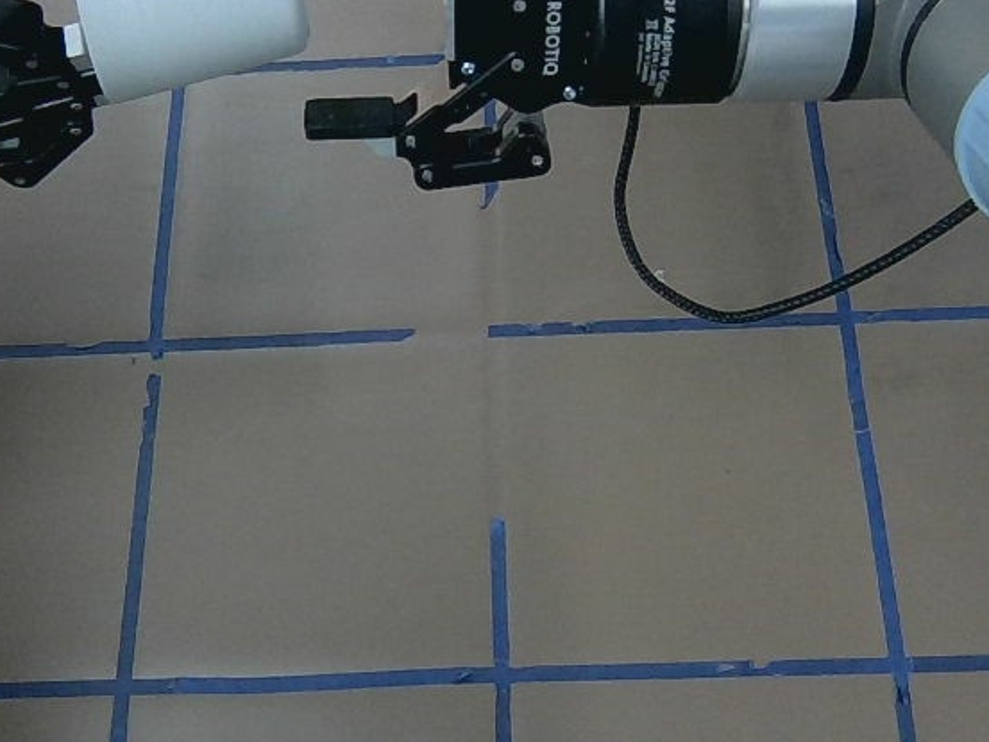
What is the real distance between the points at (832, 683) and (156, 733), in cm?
42.1
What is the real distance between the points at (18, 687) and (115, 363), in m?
0.23
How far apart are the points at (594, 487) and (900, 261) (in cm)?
28.0
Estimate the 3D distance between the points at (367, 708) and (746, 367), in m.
0.34
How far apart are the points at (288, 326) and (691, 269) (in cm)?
29.2
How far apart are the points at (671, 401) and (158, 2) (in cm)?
48.9
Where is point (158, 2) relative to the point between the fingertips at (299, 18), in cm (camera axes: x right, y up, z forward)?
-5.1, 0.0, -2.2
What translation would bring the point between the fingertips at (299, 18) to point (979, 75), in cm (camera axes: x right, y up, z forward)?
23.6, -4.2, -8.8
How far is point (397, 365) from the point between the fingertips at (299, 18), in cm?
40.2
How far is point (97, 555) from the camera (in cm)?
83.1
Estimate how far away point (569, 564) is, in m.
0.81
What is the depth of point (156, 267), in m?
0.92
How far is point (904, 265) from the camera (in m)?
0.89
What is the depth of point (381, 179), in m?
0.94
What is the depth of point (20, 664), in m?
0.80
